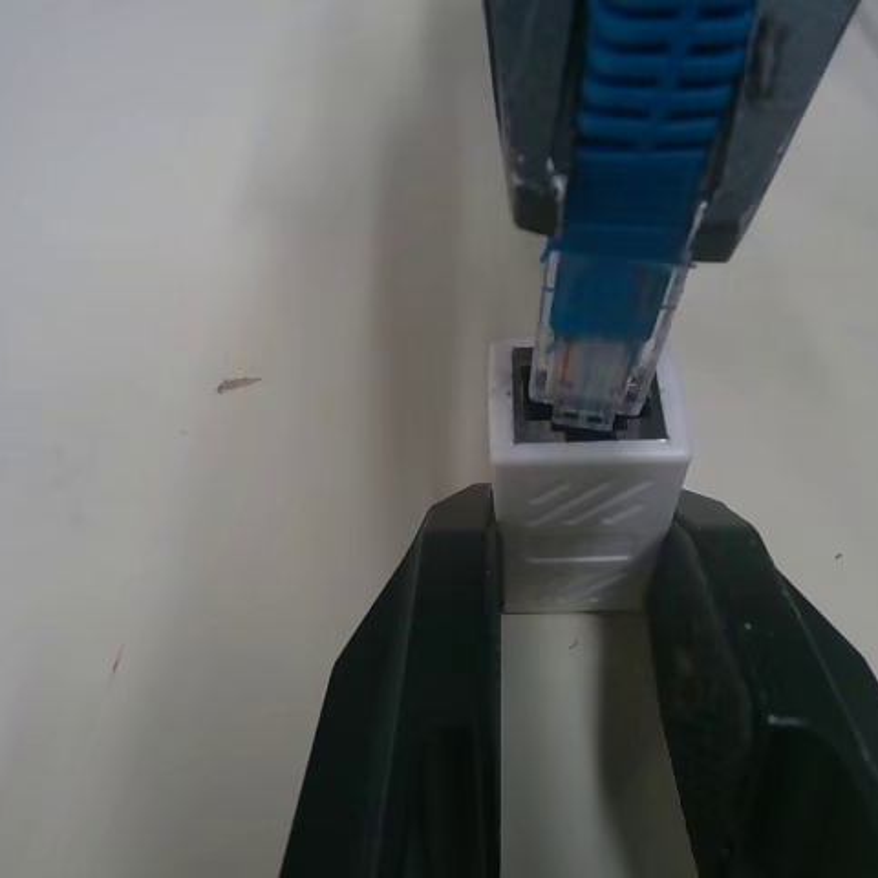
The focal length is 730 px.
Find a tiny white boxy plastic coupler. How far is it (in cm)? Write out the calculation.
Location: (588, 500)
Edges: (492, 477), (685, 477)
Span in pixels = 685 - 492 = 193 px
Real span ≈ 2.0 cm
Depth = focal length · real span / span in pixels = 730 · 2.0 / 193 = 7.6 cm
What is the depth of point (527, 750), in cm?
8.7
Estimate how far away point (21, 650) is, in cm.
9.4
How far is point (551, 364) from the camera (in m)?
0.071
